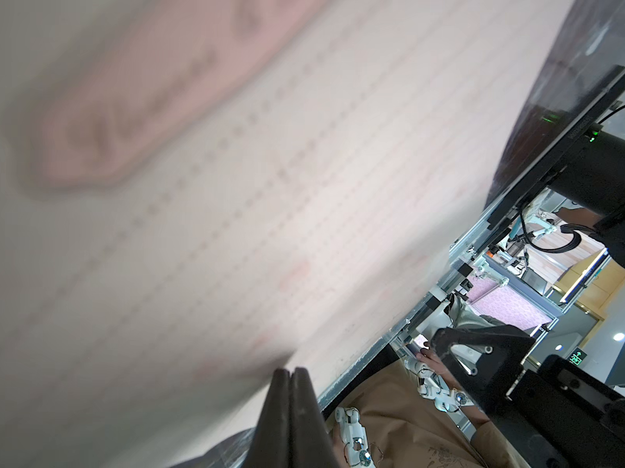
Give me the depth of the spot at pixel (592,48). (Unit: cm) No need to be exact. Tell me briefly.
9 cm or so.

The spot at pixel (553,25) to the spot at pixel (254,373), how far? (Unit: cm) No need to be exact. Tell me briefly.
Roughly 11 cm in a straight line.

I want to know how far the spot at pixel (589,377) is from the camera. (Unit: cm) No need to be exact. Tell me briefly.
19 cm.

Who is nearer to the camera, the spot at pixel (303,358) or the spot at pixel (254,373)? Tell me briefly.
The nearer one is the spot at pixel (254,373).

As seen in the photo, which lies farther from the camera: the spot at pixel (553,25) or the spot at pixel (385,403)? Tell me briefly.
That's the spot at pixel (385,403).

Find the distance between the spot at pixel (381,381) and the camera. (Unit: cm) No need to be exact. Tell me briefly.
Around 90 cm.

